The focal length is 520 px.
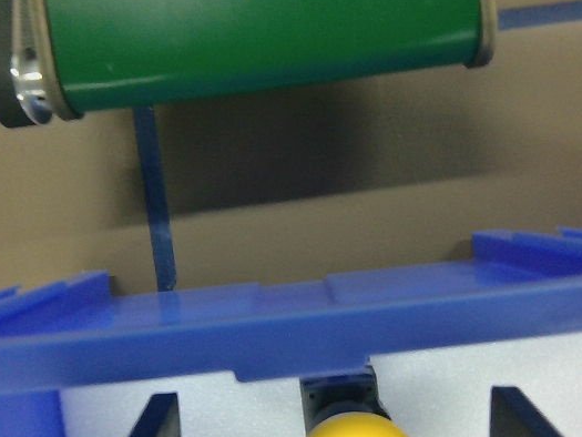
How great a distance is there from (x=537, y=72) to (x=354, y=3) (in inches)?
4.74

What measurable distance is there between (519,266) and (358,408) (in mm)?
86

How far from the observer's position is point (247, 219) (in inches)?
9.94

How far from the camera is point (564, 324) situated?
116mm

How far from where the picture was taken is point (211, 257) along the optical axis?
25.3cm

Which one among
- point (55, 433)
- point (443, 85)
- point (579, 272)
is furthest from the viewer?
point (443, 85)

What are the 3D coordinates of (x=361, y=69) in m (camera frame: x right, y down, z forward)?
(0.026, -0.054, 0.185)

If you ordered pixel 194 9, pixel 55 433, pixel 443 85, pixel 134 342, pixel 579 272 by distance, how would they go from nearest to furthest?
pixel 134 342, pixel 579 272, pixel 194 9, pixel 55 433, pixel 443 85

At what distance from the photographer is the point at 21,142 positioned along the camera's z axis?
0.822 feet

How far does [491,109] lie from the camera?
0.823 ft

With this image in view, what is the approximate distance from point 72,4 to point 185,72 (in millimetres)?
46

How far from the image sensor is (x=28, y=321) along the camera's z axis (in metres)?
0.18

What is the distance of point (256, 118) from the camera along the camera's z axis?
250mm

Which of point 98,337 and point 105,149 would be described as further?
point 105,149

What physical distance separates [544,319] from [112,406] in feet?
0.62

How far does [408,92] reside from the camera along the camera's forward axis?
25.0 cm

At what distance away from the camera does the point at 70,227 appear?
0.25 meters

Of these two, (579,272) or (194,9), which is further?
(194,9)

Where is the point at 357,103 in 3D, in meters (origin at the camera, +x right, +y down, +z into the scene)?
(0.032, -0.056, 0.250)

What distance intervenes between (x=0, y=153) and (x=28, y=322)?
11.3 cm

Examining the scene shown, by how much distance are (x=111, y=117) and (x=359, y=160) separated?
0.12 m

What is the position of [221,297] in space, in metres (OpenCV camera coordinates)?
(-0.032, 0.037, 0.239)

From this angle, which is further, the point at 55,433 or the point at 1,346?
the point at 55,433
